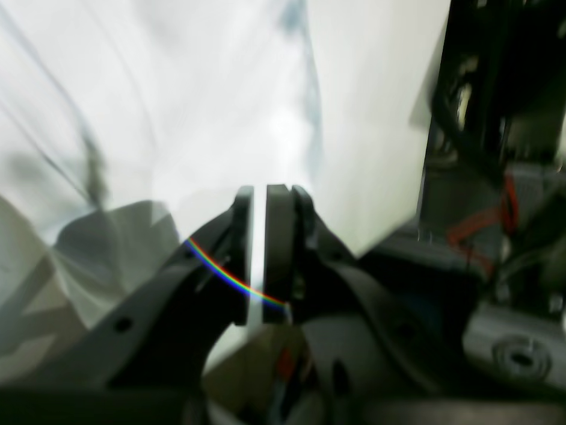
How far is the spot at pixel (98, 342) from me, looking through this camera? Somewhere near 2.2 inches.
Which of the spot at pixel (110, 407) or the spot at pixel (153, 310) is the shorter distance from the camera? The nearer one is the spot at pixel (110, 407).
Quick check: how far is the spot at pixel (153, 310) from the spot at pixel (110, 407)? ~1.1 inches
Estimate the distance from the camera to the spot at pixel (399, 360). That's 2.2 inches.
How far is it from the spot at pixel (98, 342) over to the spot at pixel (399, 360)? ~2.0 inches
